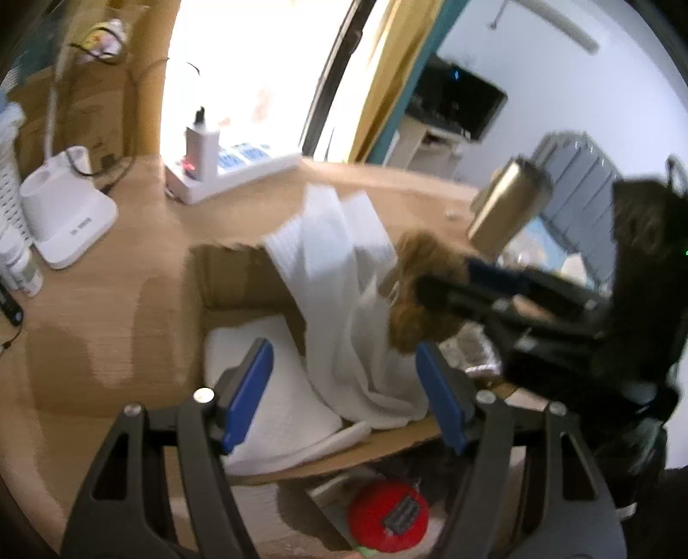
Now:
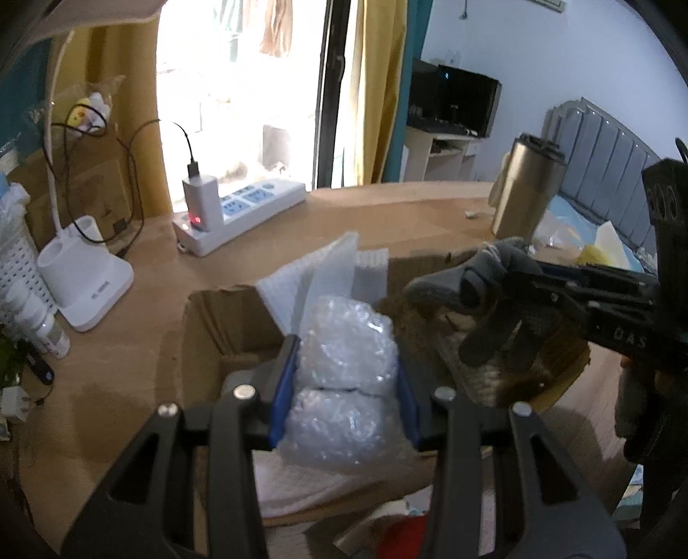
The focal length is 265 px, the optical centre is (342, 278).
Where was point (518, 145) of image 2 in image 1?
[512, 165]
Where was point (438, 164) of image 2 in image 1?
[425, 157]
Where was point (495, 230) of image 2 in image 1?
[470, 235]
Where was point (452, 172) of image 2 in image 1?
[436, 166]
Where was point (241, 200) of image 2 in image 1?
[236, 154]
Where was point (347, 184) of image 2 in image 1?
[332, 155]
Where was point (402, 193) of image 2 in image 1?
[390, 179]
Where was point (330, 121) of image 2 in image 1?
[330, 91]
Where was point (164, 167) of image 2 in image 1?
[160, 108]
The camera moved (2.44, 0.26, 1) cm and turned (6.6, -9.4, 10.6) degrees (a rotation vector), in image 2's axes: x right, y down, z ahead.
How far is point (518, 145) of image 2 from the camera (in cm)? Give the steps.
Match in image 1: (512, 165)
Lens distortion: too large to triangulate
Estimated depth ≈ 26.3 cm
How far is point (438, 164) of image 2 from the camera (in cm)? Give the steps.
Match in image 1: (425, 157)
Lens distortion: too large to triangulate
Estimated depth ≈ 131.8 cm
